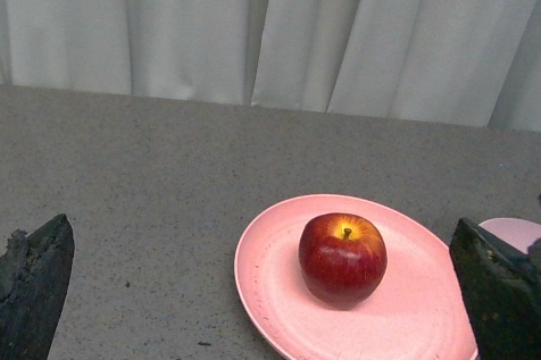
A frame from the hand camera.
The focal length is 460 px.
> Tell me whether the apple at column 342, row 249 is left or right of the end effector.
right
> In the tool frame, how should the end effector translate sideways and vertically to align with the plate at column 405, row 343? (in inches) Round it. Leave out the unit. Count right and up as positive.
[6, -11]
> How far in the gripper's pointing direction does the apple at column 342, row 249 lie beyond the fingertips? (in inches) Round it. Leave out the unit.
8
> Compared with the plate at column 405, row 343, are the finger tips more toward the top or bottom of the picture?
top
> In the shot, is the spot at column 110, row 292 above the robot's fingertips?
no
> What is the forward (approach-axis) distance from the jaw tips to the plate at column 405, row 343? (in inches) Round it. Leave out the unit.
7
